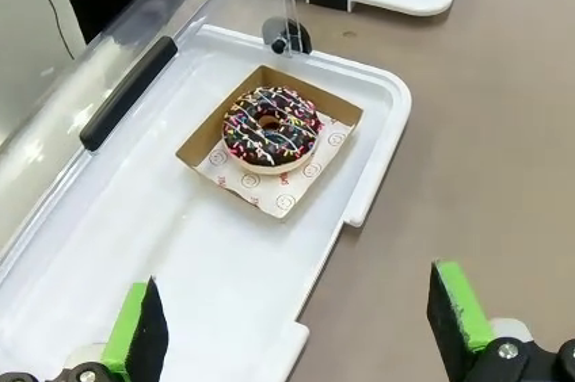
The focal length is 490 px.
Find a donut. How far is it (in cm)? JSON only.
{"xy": [271, 129], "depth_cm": 49.3}
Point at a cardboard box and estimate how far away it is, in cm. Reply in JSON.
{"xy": [274, 194], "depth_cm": 45.5}
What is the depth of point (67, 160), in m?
0.277
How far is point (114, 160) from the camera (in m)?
0.508
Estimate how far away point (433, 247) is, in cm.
42.3
